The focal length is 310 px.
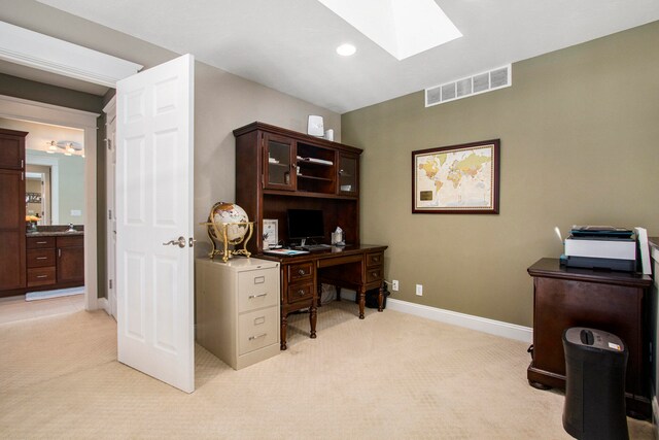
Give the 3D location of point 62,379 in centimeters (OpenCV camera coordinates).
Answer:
(-182, 109, 210)

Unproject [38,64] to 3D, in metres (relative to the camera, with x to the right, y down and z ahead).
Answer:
(-1.97, -1.05, 2.08)

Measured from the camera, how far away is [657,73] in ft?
7.38

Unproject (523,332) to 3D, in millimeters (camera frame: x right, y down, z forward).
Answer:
(1758, 1017, 2787)

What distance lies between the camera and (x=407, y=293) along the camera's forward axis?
3.62m

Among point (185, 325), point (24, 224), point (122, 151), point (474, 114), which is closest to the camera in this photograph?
point (185, 325)

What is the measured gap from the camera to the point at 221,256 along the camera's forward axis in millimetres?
2801

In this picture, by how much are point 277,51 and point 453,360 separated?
2957 mm

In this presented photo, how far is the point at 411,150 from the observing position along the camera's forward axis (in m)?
3.56

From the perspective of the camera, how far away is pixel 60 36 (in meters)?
2.16

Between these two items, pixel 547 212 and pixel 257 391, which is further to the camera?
pixel 547 212

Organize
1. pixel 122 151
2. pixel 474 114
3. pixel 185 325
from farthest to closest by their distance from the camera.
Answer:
pixel 474 114
pixel 122 151
pixel 185 325

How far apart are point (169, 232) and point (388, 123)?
2.79 m

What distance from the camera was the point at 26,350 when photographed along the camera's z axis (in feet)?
8.34

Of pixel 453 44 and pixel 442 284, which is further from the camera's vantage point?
pixel 442 284

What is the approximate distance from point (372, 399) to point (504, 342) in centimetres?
157

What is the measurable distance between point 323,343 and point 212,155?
204 cm

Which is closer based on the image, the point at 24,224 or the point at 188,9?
the point at 188,9

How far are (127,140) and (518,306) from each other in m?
3.58

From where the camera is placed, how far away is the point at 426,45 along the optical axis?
104 inches

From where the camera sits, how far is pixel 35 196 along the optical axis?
5117 mm

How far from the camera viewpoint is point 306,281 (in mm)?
2756

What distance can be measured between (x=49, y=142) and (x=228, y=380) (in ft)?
17.8
